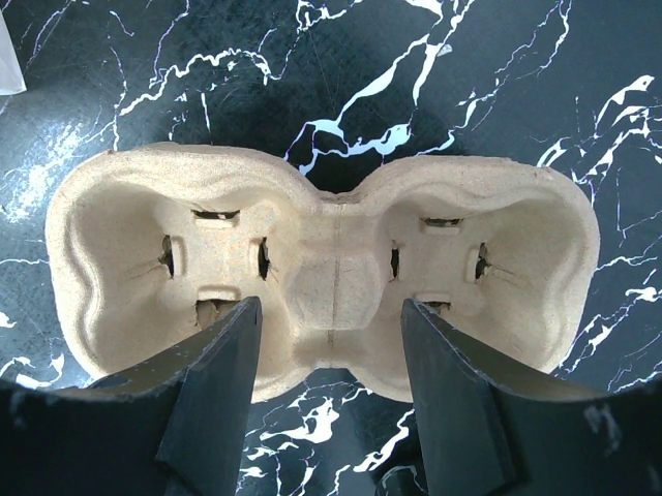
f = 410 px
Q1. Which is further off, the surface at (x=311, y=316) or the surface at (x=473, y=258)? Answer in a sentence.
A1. Between the surface at (x=473, y=258) and the surface at (x=311, y=316), the one that lies farther from the camera is the surface at (x=473, y=258).

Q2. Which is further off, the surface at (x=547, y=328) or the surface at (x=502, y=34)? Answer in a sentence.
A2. Between the surface at (x=502, y=34) and the surface at (x=547, y=328), the one that lies farther from the camera is the surface at (x=502, y=34).

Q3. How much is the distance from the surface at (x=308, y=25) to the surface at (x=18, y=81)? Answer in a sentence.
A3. The Euclidean distance from the surface at (x=308, y=25) to the surface at (x=18, y=81) measures 5.6 inches.

